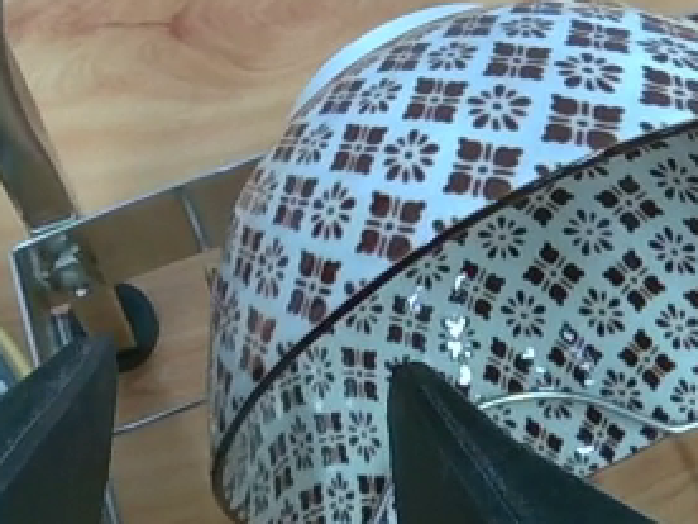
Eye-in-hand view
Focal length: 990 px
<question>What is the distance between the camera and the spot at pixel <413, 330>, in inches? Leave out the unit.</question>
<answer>7.7</answer>
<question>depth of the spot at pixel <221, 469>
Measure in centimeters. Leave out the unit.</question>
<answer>14.2</answer>
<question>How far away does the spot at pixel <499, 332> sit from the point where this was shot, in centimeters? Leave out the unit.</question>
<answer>20.2</answer>
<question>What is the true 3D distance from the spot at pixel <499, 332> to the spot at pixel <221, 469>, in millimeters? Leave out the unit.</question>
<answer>78</answer>
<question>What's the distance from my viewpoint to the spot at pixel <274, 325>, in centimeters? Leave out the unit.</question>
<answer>12.7</answer>
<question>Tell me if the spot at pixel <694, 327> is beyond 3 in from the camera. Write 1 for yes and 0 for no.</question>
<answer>1</answer>
